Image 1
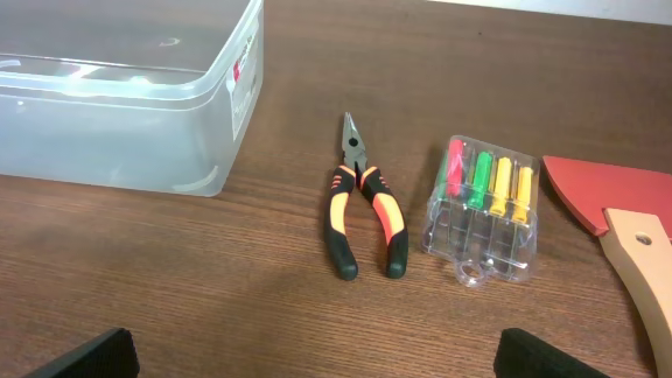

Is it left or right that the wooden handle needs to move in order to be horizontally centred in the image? left
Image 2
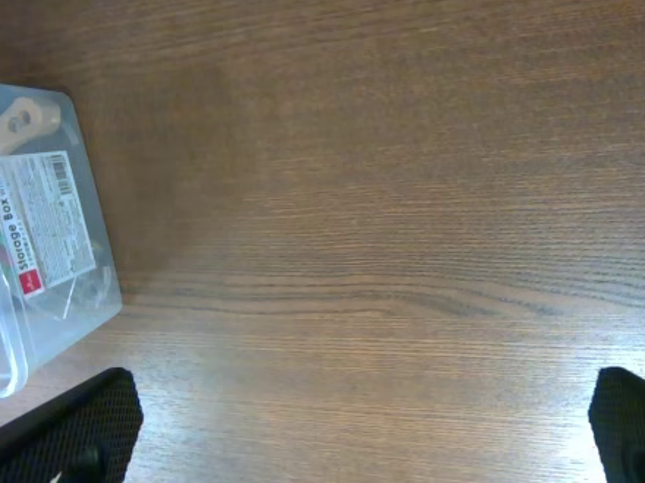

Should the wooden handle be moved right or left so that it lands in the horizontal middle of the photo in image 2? right
